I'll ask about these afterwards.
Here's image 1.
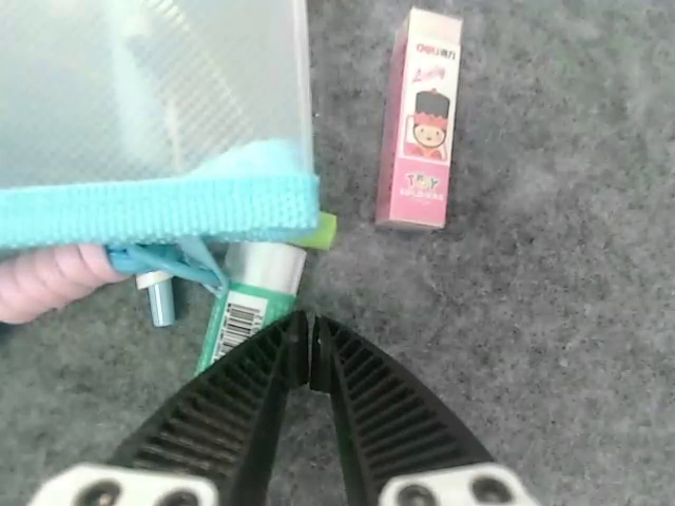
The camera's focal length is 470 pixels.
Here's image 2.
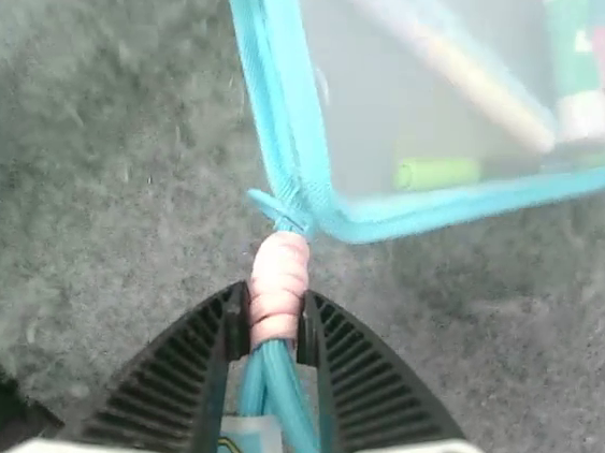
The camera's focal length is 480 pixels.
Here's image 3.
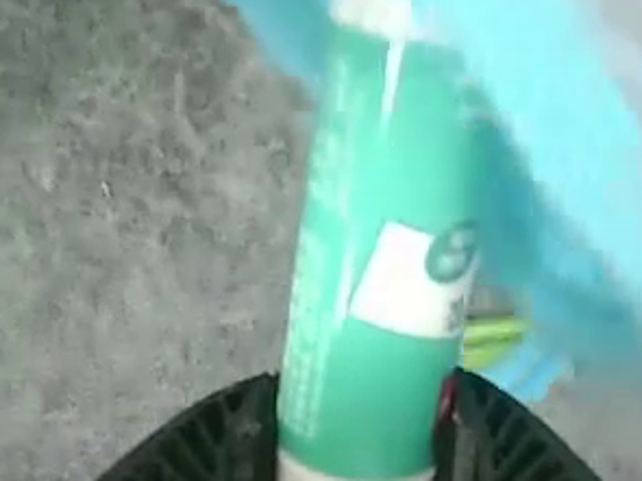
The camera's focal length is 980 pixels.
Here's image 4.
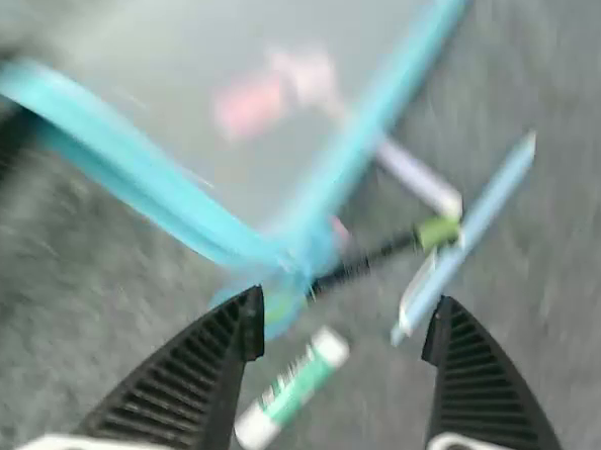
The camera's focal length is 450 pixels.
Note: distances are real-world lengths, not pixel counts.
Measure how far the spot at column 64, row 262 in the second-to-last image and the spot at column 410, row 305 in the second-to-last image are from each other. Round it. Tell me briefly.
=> Somewhere around 5in.
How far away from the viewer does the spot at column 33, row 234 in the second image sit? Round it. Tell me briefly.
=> About 10in.
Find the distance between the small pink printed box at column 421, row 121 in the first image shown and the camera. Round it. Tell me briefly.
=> It's 5in away.
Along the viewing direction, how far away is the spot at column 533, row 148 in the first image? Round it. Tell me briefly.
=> About 6in.
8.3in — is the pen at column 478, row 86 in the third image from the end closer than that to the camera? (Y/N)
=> N
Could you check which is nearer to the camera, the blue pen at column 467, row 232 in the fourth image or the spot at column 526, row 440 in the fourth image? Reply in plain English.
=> Going with the spot at column 526, row 440 in the fourth image.
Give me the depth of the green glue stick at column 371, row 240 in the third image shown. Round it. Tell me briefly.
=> I'd say 5in.
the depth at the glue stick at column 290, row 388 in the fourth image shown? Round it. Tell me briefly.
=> It's roughly 11in from the lens.
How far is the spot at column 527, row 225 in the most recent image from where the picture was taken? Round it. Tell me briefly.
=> Roughly 11in from the viewpoint.
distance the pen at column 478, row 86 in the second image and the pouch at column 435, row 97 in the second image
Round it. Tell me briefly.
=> Close to 1in.
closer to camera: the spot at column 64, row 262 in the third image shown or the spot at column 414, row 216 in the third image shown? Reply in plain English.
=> The spot at column 414, row 216 in the third image shown, I think.
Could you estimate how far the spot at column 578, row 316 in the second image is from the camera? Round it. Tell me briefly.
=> Somewhere near 11in.
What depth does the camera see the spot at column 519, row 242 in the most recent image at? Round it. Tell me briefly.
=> 11in.
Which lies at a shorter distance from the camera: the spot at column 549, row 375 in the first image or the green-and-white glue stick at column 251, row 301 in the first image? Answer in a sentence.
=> The green-and-white glue stick at column 251, row 301 in the first image is closer.
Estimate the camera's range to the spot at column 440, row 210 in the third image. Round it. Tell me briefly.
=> The depth is 5in.
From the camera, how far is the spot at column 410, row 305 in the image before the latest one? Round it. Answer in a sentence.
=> The camera is 5in from the spot at column 410, row 305 in the image before the latest one.
